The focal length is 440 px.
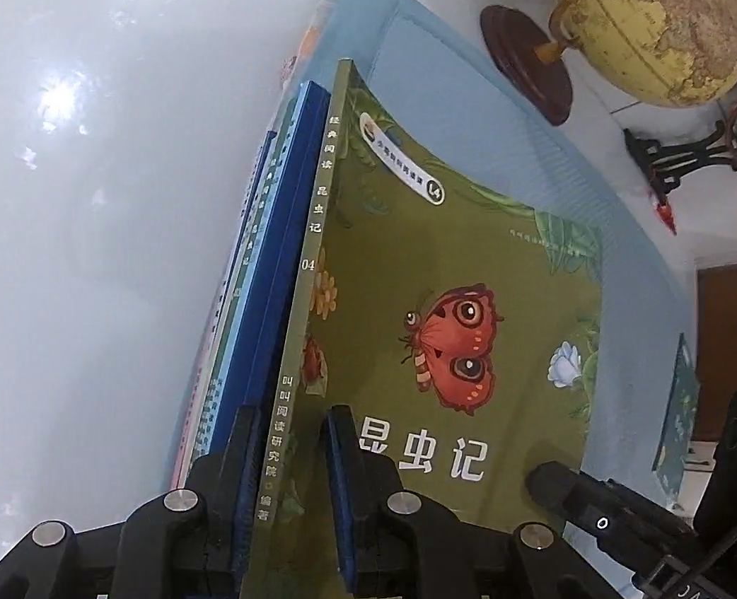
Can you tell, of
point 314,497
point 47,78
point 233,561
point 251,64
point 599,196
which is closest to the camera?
point 233,561

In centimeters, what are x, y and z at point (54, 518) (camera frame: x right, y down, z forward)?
(-12.9, 9.5, 13.2)

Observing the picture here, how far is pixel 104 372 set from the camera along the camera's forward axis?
6.08 inches

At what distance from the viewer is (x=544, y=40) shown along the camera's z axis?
0.378 meters

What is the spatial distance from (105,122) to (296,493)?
177 millimetres

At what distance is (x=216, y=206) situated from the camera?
190mm

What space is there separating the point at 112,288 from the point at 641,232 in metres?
0.593

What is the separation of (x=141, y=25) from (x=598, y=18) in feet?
1.011

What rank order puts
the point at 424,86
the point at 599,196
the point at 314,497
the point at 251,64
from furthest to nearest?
the point at 599,196 → the point at 424,86 → the point at 251,64 → the point at 314,497

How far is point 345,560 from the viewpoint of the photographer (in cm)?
7.2

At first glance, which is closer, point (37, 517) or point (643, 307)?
point (37, 517)

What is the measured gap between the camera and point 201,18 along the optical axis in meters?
0.194

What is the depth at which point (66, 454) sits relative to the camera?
0.459ft

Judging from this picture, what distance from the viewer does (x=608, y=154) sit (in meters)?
0.477

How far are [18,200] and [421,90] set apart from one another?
0.246 m

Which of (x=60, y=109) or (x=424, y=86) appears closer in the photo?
(x=60, y=109)

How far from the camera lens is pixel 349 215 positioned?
0.143 m

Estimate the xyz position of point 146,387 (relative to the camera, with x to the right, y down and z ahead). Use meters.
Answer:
(-0.093, 0.038, 0.164)

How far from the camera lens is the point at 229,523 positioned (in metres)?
0.069

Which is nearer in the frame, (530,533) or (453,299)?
(530,533)

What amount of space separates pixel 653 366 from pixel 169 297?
562 mm

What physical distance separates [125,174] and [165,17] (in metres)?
0.100

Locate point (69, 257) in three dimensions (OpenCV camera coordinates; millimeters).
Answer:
(-123, -18, 150)
